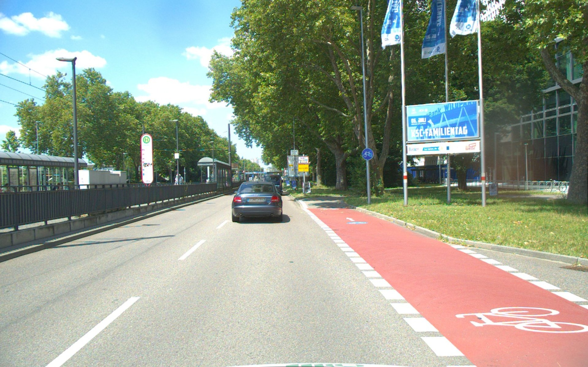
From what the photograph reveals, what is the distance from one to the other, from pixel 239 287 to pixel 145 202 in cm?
1584

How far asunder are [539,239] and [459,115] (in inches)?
438

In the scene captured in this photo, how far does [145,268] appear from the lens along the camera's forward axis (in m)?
8.51

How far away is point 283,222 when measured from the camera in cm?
1741

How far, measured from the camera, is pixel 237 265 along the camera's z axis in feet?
28.6

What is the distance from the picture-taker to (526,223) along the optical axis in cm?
1311

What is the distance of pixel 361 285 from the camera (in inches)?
280

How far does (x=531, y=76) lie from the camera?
149 ft

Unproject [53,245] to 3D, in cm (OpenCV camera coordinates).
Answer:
(-557, 141, 1124)

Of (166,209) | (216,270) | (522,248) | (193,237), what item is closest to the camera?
(216,270)

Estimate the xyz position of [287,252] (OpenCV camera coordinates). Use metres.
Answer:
(-0.24, 1.42, 10.24)

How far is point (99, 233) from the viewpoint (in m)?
14.0

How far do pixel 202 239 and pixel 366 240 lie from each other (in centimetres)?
410

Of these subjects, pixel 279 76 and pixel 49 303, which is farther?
pixel 279 76

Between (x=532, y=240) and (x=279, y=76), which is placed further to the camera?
(x=279, y=76)

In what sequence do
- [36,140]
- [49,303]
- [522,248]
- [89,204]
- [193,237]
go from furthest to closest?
[36,140] > [89,204] > [193,237] > [522,248] > [49,303]

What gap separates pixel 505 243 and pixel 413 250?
2.10m

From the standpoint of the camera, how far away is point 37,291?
6.70 meters

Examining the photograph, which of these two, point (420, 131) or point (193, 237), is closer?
point (193, 237)

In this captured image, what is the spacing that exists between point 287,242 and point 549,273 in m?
5.89

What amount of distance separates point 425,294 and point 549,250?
14.4 ft

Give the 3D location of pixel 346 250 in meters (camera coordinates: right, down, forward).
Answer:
(1.01, 1.42, 10.49)

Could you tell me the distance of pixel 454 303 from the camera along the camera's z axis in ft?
20.3
